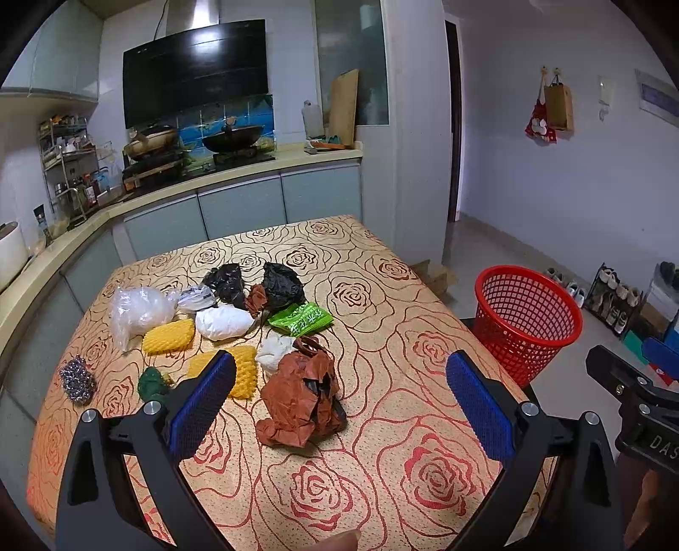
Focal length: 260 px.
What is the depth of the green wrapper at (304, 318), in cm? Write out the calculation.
Actual size ≈ 7.6 cm
Edges: (269, 325), (330, 313)
Size in the image = sqrt((330 - 269)^2 + (325 - 313)^2) = 62 px
Depth = focal length * actual size / size in the image = 260 * 7.6 / 62 = 31.9 cm
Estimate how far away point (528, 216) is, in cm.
164.8
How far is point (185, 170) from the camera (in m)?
1.135
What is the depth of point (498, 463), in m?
0.153
